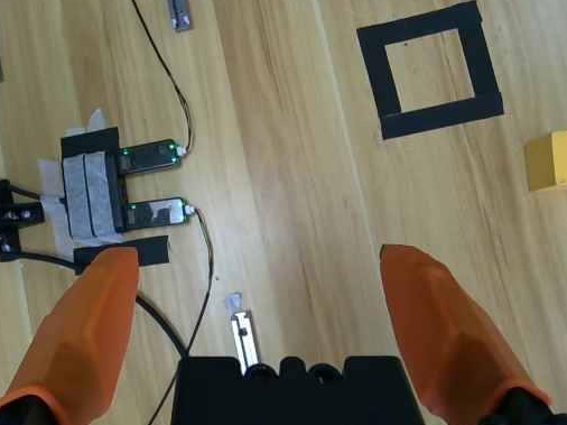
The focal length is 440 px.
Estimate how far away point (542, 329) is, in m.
0.356
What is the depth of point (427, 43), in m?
0.376
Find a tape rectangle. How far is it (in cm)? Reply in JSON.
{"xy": [439, 120], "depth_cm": 37.2}
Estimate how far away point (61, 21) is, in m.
0.412
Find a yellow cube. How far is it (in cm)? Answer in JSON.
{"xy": [563, 159], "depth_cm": 32.5}
